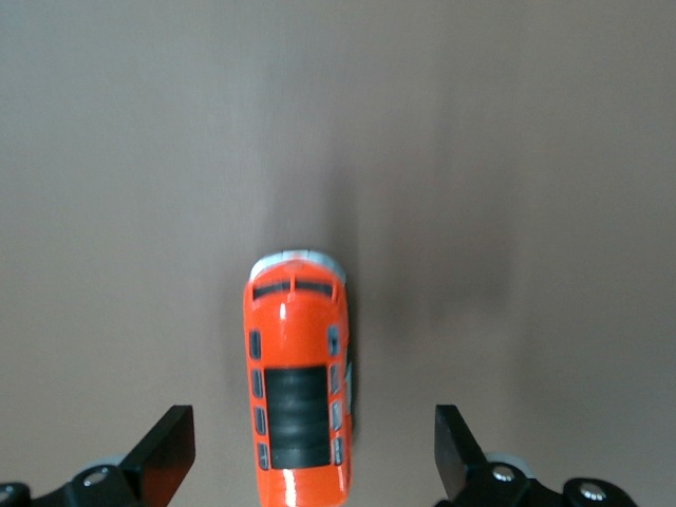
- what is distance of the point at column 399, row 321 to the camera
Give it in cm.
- The depth is 23.7 centimetres.
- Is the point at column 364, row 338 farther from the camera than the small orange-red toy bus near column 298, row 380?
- Yes
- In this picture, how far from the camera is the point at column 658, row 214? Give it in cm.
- Depth: 23.4 centimetres.
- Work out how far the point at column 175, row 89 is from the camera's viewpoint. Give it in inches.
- The camera is 8.4 inches from the point at column 175, row 89.
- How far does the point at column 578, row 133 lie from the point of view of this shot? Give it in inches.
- It's about 8.9 inches away.
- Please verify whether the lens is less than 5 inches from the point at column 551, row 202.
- No
